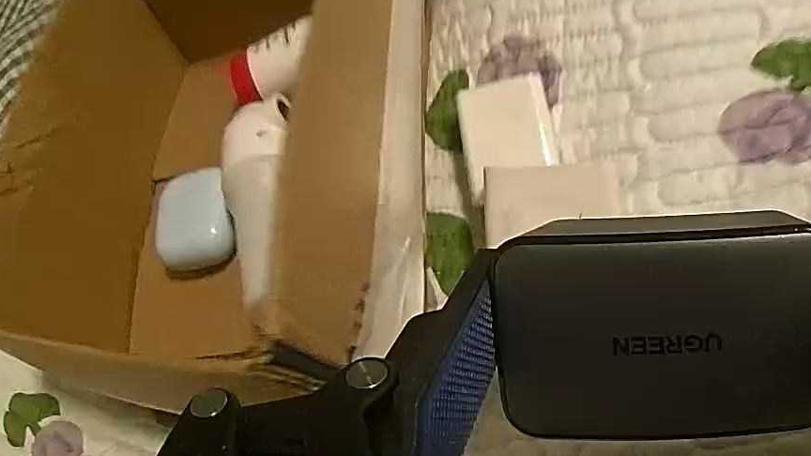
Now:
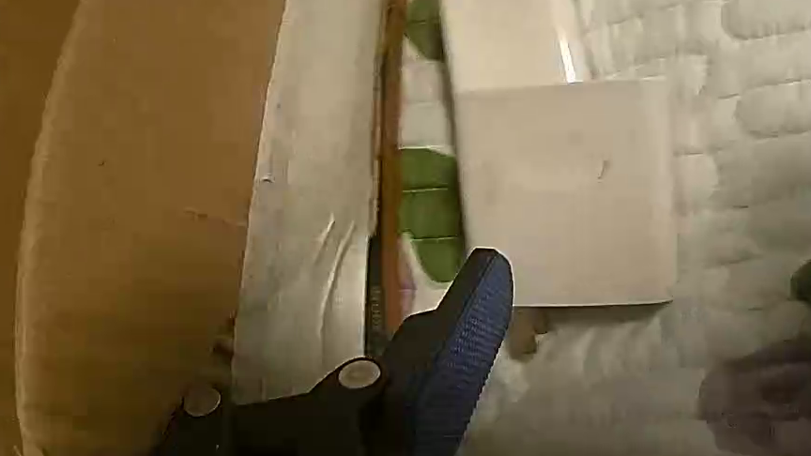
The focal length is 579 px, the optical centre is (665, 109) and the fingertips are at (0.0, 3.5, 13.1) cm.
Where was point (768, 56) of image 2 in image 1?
[678, 154]
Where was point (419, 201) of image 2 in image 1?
[439, 246]
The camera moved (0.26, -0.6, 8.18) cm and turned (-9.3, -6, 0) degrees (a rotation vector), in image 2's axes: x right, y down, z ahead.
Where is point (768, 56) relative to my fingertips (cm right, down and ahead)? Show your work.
In image 1: (678, 154)
Lens distortion: small
With the camera's turn undone = (678, 154) rotated by (9.3, 6, 0) degrees = (739, 60)
Parallax in x = 739 - 768 = -29 px
Pixels from centre = 739 - 665 = 74 px
Depth = (focal length · move right - pixels from centre · move ahead) / parallax = (579 · 0.26 - 74 · 8.18) / (-29) = (150.54 - 605.32) / (-29) = -454.78 / (-29) = 15.7 cm
Right of the camera = (x - centre x) · depth / focal length = (768 - 665) · 15.7 / 579 = 2.8 cm
Down from the camera = (y - centre y) · depth / focal length = (56 - 109) · 15.7 / 579 = -1.4 cm
From the fingertips = (right, down, depth) - fingertips = (2.8, -1.4, 15.7) - (0.0, 3.5, 13.1) = (2.8, -4.9, 2.6) cm
Between the fingers? no
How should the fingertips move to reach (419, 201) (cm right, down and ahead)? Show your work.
In image 1: (439, 246)
Lens distortion: noticeable, but triangulation still works here
With the camera's turn undone = (439, 246) rotated by (9.3, 6, 0) degrees = (511, 147)
Parallax in x = 511 - 419 = 92 px
Pixels from centre = 511 - 665 = -154 px
Depth = (focal length · move right - pixels from centre · move ahead) / parallax = (579 · 0.26 - (-154) · 8.18) / 92 = (150.54 - (-1259.72)) / 92 = 1410.26 / 92 = 15.3 cm
Right of the camera ≈ -7.0 cm
Down from the camera ≈ 2.6 cm
From the fingertips = (right, down, depth) - fingertips = (-7.0, 2.6, 15.3) - (0.0, 3.5, 13.1) = (-7.0, -0.9, 2.2) cm
Between the fingers? no
